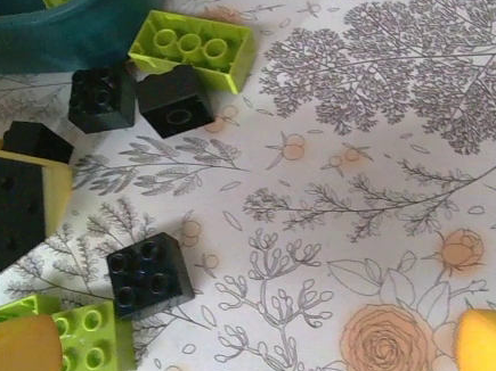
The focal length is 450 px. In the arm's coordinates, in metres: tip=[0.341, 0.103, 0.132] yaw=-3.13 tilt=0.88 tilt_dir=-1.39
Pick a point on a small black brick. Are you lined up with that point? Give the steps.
Small black brick: at (149, 275)
Where the gripper would land if lowered vertically: (309, 351)
Offset right in the image: about -0.069 m
Offset up in the image: about 0.034 m
Image right, in the arm's axes = (cos(yaw), sin(yaw)) = (cos(-3.13), sin(-3.13)) = (-1.000, -0.012)
Image up, in the arm's axes = (-sin(yaw), cos(yaw)) = (0.012, -1.000)
Move = offset right * image right + offset up * image up = -0.069 * (-1.000, -0.012) + 0.034 * (0.012, -1.000) = (0.069, -0.033) m
Target = tip + move = (0.341, 0.103) + (0.069, -0.033) = (0.410, 0.070) m
Distance to move = sqrt(0.069^2 + (-0.033)^2) = 0.076 m
Lined up (within 0.02 m)? 0.076 >= 0.02, so no
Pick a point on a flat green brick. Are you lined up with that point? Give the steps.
Flat green brick: at (96, 339)
Where the gripper would land if lowered vertically: (309, 351)
Offset right in the image: about -0.092 m
Offset up in the image: about 0.006 m
Image right, in the arm's axes = (cos(yaw), sin(yaw)) = (cos(-3.13), sin(-3.13)) = (-1.000, -0.012)
Image up, in the arm's axes = (-sin(yaw), cos(yaw)) = (0.012, -1.000)
Move = offset right * image right + offset up * image up = -0.092 * (-1.000, -0.012) + 0.006 * (0.012, -1.000) = (0.092, -0.005) m
Target = tip + move = (0.341, 0.103) + (0.092, -0.005) = (0.433, 0.098) m
Distance to move = sqrt(0.092^2 + (-0.005)^2) = 0.092 m
Lined up (within 0.02 m)? 0.092 >= 0.02, so no
